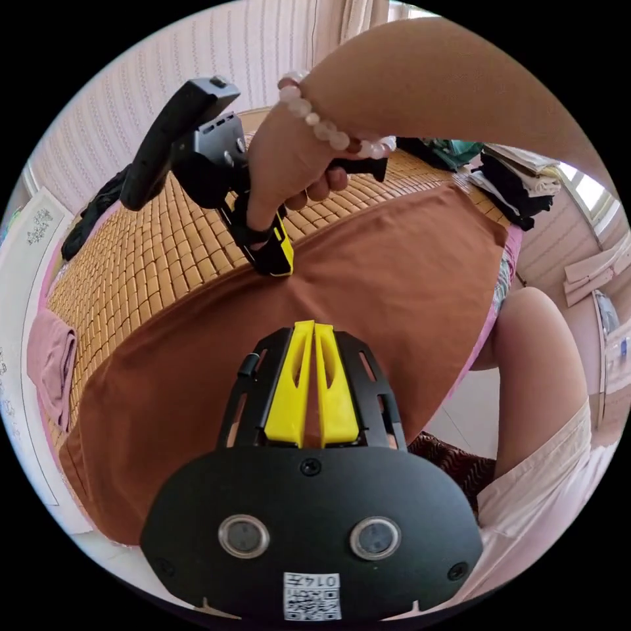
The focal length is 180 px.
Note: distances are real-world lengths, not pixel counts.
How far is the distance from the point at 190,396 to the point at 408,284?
334 mm

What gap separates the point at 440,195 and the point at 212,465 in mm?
608

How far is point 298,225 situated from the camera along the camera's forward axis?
31.3cm

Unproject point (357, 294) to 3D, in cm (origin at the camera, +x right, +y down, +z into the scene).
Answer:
(5.5, -3.7, 24.7)

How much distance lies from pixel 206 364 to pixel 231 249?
0.196m

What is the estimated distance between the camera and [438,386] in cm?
19.8

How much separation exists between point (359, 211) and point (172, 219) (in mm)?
428

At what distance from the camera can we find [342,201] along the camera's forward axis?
13.55 inches

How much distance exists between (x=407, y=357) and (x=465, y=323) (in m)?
0.118

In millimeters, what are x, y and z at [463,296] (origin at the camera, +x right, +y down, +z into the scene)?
(238, -41, 246)

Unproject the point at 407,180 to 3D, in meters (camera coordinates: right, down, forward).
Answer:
(0.261, -0.406, 0.404)

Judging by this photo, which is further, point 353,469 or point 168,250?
point 168,250

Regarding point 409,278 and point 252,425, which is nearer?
point 252,425

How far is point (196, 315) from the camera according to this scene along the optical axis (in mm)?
218

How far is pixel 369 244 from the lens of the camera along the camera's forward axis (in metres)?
0.279

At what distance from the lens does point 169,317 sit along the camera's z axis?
0.687ft

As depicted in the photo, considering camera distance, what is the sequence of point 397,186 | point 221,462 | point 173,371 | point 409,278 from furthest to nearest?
point 397,186 > point 409,278 > point 173,371 > point 221,462

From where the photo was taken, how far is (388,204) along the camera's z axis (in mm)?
314

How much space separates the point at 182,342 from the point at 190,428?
0.367 feet

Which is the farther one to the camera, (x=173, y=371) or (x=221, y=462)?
(x=173, y=371)

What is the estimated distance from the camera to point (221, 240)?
0.295 m

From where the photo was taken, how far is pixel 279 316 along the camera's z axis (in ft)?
0.753

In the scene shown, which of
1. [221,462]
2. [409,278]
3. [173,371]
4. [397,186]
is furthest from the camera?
[397,186]
